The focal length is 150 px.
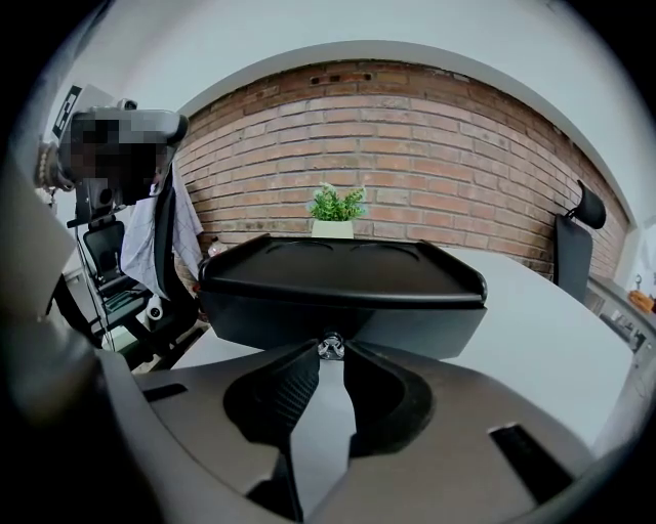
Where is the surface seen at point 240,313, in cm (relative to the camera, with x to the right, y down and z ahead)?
(-8.1, 4.4, 12.2)

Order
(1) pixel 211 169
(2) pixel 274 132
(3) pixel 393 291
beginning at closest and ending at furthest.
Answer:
(3) pixel 393 291, (2) pixel 274 132, (1) pixel 211 169

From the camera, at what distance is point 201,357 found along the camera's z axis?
175 millimetres

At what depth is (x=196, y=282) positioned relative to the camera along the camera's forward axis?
70.5cm

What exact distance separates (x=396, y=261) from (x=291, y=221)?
555 mm

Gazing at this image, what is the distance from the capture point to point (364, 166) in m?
0.493

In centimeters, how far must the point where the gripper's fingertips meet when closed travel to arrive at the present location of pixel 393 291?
6.4

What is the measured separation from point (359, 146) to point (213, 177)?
713 millimetres

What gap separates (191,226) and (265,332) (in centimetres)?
91.9

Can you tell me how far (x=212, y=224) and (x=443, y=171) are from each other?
1103 mm

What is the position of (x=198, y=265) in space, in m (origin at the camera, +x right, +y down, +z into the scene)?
(-0.745, 0.010, 0.707)

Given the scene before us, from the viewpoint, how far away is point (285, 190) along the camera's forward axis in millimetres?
581

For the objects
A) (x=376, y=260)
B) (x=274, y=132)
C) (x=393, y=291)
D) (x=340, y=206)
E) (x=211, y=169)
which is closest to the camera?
(x=393, y=291)

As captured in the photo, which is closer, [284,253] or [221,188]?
[284,253]

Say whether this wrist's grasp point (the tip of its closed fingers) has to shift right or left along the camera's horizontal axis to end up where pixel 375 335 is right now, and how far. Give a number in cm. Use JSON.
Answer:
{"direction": "right", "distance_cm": 4.3}

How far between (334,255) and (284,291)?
0.237ft

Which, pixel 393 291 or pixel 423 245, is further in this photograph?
pixel 423 245

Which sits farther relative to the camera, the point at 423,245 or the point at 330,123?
the point at 330,123

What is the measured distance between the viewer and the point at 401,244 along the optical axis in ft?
0.700

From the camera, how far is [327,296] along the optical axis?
0.376 ft

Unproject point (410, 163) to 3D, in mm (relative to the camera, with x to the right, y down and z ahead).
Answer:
(278, -356, 455)

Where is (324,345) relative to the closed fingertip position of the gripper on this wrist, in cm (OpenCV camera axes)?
(0.2, 0.8, 0.0)

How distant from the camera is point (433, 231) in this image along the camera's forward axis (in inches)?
20.75

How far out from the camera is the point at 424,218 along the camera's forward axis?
0.516 metres

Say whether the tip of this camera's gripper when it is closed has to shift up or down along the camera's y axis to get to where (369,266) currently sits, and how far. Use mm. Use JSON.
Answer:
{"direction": "up", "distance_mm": 50}

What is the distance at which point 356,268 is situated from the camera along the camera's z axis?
0.468 ft

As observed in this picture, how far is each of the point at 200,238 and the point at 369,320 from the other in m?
1.080
